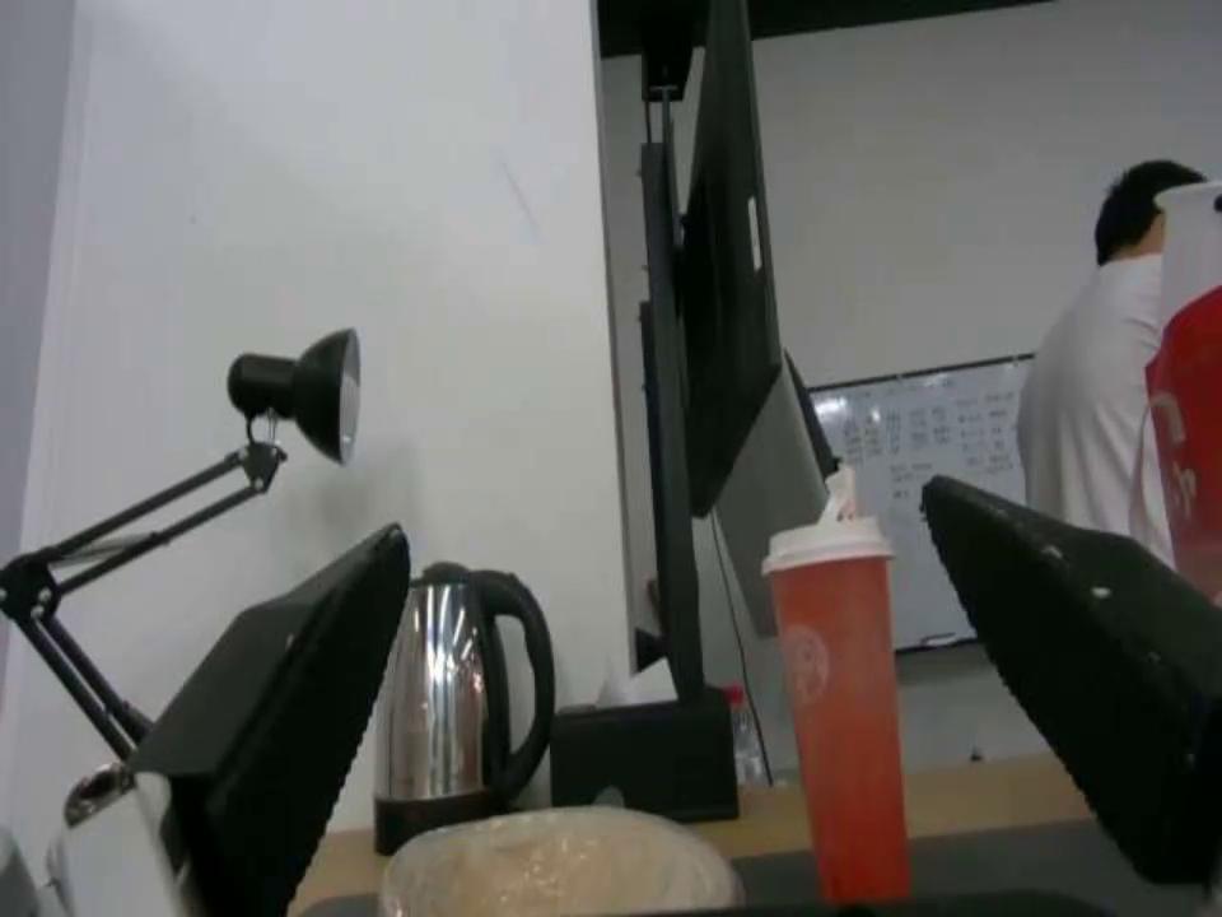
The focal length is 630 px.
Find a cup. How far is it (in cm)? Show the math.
Pixel: (839, 726)
Edges: (791, 698), (895, 679)
Apparent size = √((895 − 791)² + (698 − 679)²) = 106 px
Actual size ≈ 6.7 cm
Distance from the camera = focal length × actual size ÷ apparent size = 630 × 6.7 ÷ 106 = 39.8 cm
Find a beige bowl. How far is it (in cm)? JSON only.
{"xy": [560, 865], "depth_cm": 37.1}
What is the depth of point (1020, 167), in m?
2.988
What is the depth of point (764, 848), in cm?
56.1
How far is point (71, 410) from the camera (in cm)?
90.2
